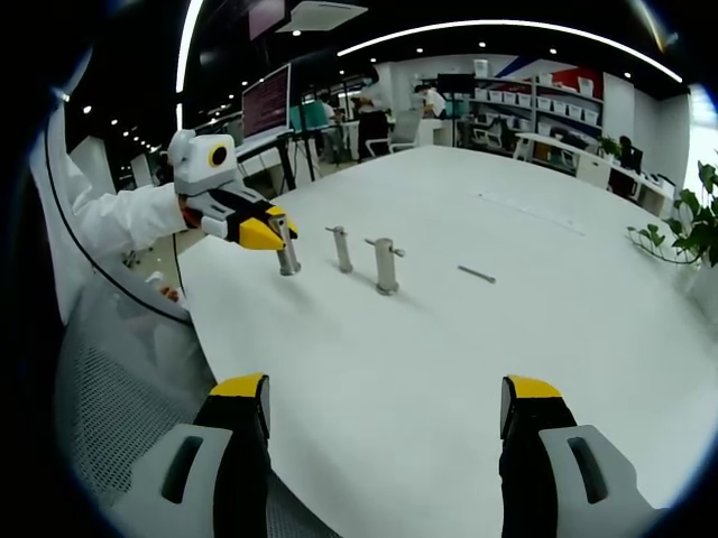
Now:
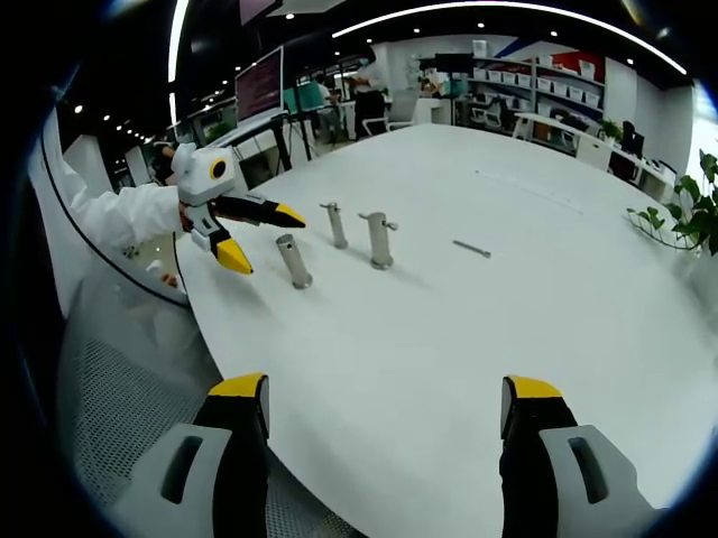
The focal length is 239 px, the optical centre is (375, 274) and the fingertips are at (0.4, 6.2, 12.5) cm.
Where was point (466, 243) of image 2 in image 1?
[471, 268]
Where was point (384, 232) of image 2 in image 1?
[390, 258]
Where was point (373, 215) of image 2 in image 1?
[379, 241]
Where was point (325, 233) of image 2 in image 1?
[331, 257]
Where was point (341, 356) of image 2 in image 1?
[346, 379]
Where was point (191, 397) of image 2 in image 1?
[188, 410]
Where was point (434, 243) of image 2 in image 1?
[440, 269]
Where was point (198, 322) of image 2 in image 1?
[197, 337]
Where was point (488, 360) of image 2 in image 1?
[490, 381]
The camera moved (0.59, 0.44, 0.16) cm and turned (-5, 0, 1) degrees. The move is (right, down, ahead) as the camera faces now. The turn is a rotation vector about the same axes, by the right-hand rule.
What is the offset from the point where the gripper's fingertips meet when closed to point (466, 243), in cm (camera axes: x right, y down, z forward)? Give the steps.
In image 1: (471, 268)
Lens distortion: small
With the camera's turn undone = (471, 268) rotated by (5, 0, -1) degrees = (471, 245)
Disparity in x = 471 - 466 = 5 px, too small to triangulate
Estimated depth ≈ 29.7 cm
Right of the camera ≈ 12.0 cm
Down from the camera ≈ -4.2 cm
Offset = (right, down, depth) - fingertips = (12.0, -4.2, 29.7) - (0.4, 6.2, 12.5) = (11.6, -10.4, 17.2) cm
Between the fingers? no
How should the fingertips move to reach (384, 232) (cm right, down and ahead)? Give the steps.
In image 1: (390, 258)
Lens distortion: small
With the camera's turn undone = (390, 258) rotated by (5, 0, -1) degrees = (390, 237)
Disparity in x = 390 - 384 = 6 px, too small to triangulate
Estimated depth ≈ 24.7 cm
Right of the camera = (x - centre x) * depth / focal length = (384 - 375) * 24.7 / 239 = 0.9 cm
Down from the camera = (y - centre y) * depth / focal length = (232 - 274) * 24.7 / 239 = -4.3 cm
Offset = (right, down, depth) - fingertips = (0.9, -4.3, 24.7) - (0.4, 6.2, 12.5) = (0.5, -10.5, 12.2) cm
Between the fingers? no
